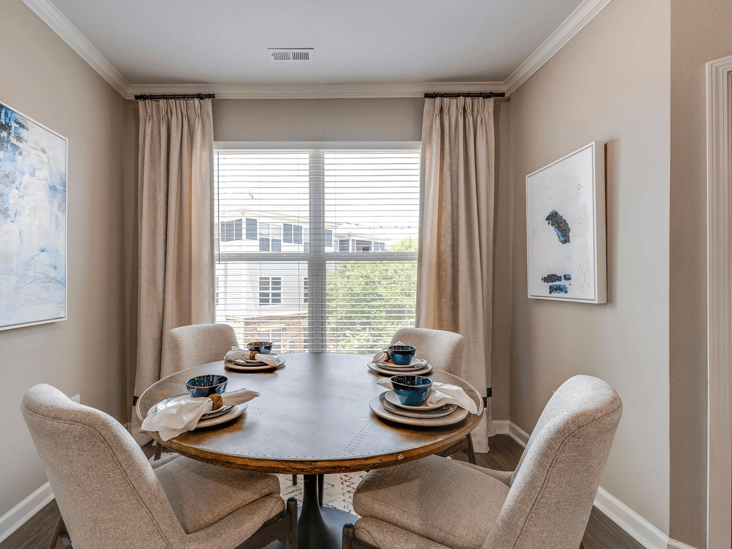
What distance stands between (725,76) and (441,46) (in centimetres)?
140

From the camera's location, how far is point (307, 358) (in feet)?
6.84

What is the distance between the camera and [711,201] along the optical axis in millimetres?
1772

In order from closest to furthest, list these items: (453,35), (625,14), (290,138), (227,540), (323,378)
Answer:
1. (227,540)
2. (323,378)
3. (625,14)
4. (453,35)
5. (290,138)

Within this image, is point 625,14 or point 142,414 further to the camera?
point 625,14

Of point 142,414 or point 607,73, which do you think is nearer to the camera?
point 142,414

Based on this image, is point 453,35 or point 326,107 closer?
point 453,35

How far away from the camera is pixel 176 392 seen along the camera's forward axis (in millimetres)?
1397

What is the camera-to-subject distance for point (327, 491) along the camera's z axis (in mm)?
2269

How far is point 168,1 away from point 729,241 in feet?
8.94

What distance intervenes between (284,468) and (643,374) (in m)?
1.74

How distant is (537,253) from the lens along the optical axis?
2.76m

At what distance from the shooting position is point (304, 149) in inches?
123

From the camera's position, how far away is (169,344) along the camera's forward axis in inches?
83.3

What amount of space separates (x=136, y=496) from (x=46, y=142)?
197cm

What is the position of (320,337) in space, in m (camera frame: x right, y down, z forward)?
(-0.37, 0.49, 3.14)

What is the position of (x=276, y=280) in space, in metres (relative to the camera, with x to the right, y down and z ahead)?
(-0.71, 0.04, 3.11)

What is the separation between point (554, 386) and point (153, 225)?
2.86 metres

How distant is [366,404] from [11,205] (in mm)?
1803

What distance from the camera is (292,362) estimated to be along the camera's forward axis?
6.51 ft

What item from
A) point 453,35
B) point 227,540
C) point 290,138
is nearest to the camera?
point 227,540

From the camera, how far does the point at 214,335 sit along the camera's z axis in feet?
7.71

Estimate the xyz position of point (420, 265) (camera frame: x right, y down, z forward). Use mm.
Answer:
(375, -69, 3054)
